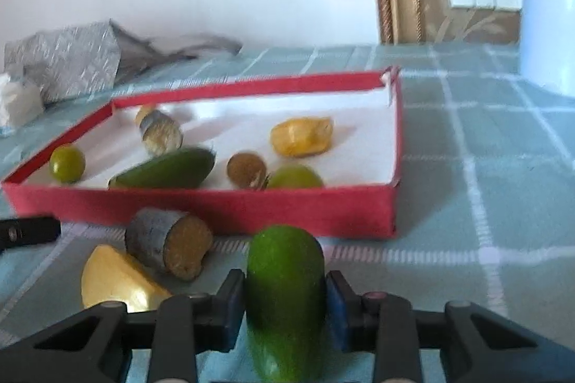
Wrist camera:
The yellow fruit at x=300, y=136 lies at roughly 28.0 centimetres from the camera.
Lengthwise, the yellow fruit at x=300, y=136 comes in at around 4.6 centimetres.
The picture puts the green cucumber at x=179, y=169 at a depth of 25.7 centimetres.
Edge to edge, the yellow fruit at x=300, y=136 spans 2.8 centimetres.
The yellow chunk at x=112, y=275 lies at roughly 17.2 centimetres from the camera.
